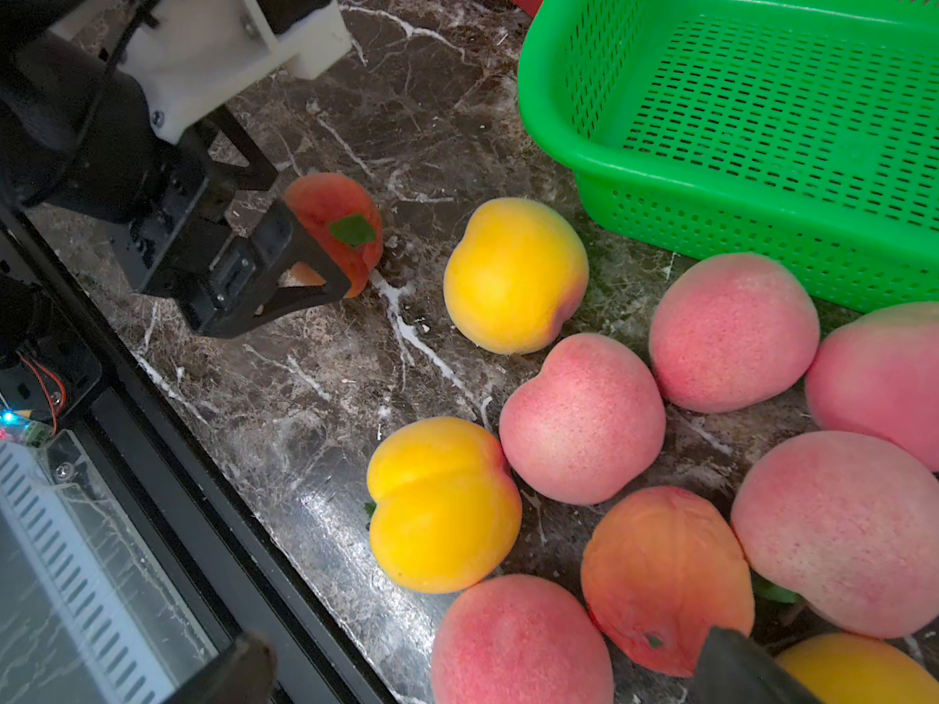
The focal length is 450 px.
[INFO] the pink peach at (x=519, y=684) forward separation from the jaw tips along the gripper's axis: 2.0 inches.
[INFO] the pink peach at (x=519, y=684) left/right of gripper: Right.
